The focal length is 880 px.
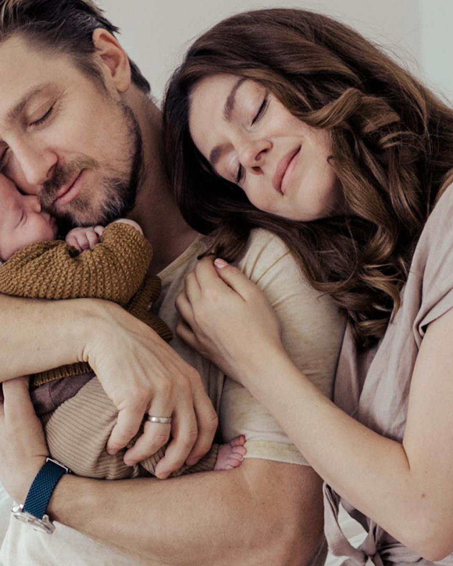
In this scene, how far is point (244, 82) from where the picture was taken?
1.31m

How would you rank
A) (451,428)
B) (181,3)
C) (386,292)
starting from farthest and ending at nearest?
(181,3), (386,292), (451,428)

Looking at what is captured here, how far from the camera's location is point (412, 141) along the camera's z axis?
49.4 inches

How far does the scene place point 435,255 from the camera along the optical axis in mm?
1085

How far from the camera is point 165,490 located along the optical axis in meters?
1.20

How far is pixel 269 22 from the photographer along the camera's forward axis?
1.34 meters

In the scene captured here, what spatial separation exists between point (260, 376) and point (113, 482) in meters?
0.26

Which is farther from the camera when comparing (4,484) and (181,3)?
(181,3)

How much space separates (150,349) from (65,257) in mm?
203

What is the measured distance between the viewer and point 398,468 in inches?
40.8

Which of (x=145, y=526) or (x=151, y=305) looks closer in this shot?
(x=145, y=526)

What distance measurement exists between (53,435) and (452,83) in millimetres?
2796

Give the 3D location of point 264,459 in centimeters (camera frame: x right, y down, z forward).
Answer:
(5, 24, 120)

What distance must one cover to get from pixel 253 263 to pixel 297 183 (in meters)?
0.15

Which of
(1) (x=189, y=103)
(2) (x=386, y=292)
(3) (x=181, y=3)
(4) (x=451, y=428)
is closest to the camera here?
(4) (x=451, y=428)

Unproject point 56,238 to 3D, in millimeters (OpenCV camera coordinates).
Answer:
(-274, -72, 1411)

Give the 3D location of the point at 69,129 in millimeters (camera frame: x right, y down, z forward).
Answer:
(-248, -242, 1383)

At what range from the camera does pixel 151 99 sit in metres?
1.62

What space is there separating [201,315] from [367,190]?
29 centimetres

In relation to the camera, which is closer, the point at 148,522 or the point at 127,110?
the point at 148,522

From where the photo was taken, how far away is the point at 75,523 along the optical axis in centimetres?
121

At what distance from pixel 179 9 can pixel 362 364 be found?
2.39 meters

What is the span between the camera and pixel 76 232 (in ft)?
4.57
